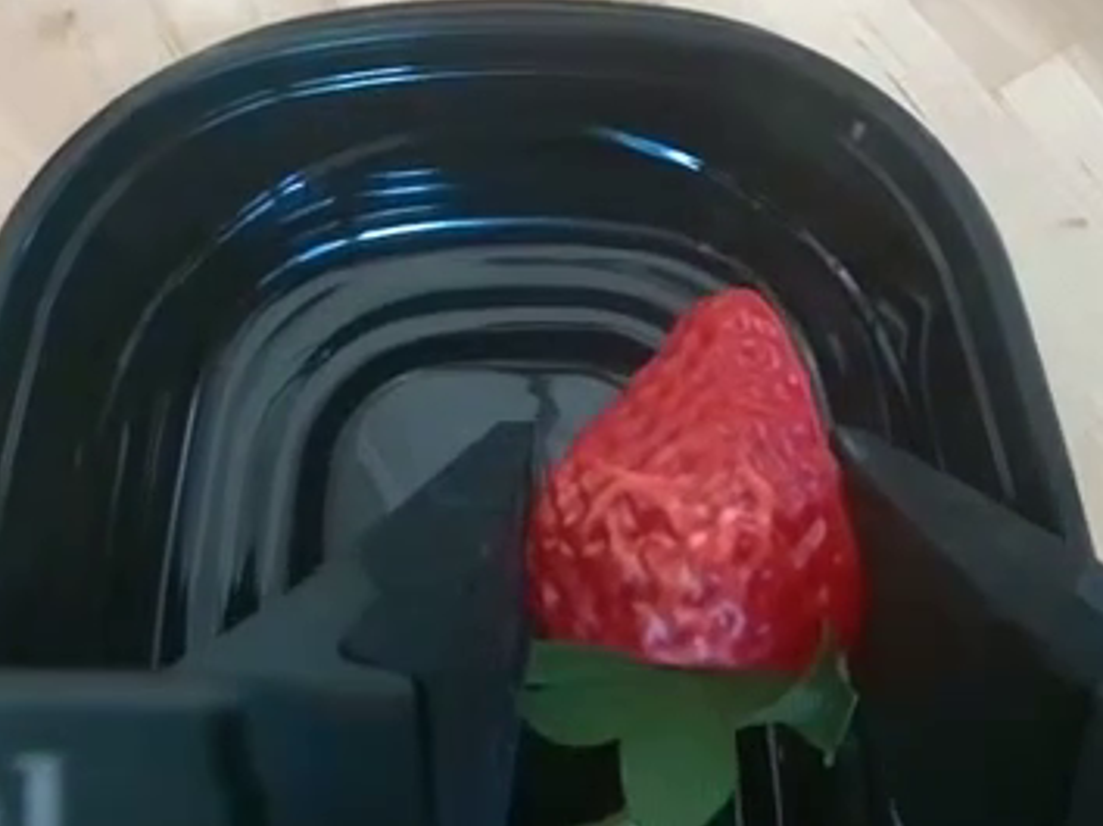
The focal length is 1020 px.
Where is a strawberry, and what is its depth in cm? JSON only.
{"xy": [693, 565], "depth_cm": 8.6}
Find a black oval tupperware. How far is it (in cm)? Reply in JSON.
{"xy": [353, 254], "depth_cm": 17.6}
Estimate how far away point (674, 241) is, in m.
0.181
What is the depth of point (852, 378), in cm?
16.7
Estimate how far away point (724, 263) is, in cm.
18.1
